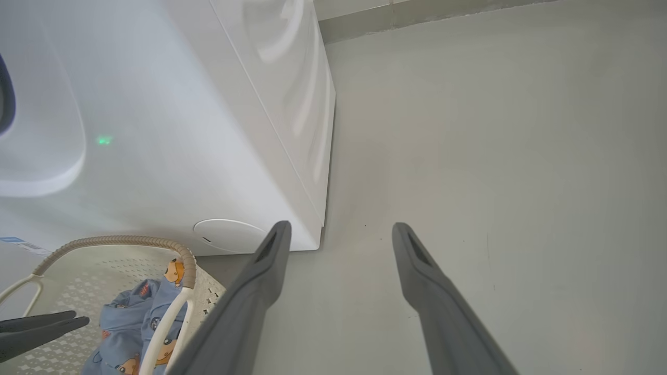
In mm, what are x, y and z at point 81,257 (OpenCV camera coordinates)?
(-368, 105, 363)

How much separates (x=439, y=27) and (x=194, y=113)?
0.805 m

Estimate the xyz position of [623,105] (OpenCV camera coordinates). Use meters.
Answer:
(0.500, -0.137, 0.422)

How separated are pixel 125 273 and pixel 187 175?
0.938 ft

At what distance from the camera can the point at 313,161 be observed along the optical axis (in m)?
0.394

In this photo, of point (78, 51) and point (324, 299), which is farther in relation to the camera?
point (324, 299)

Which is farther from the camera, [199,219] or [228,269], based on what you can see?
[228,269]

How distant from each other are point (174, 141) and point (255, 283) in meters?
0.190

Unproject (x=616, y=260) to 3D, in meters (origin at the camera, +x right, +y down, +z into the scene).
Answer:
(0.337, 0.090, 0.294)

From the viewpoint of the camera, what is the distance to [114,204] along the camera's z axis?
1.004 feet

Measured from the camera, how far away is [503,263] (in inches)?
12.79

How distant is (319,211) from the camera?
394 mm

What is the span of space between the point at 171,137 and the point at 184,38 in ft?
0.288

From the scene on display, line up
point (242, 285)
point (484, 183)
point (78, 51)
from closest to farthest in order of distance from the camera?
point (242, 285) → point (78, 51) → point (484, 183)

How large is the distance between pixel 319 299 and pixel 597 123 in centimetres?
53.1

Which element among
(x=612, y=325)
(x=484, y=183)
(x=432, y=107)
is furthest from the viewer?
(x=432, y=107)

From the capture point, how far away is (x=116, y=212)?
320mm

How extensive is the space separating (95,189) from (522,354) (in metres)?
0.498

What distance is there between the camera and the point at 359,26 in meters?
0.807

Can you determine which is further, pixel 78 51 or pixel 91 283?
pixel 91 283

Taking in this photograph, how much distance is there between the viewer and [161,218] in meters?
0.325

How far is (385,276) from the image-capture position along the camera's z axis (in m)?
0.353

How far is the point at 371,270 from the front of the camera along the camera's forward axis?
1.193 feet
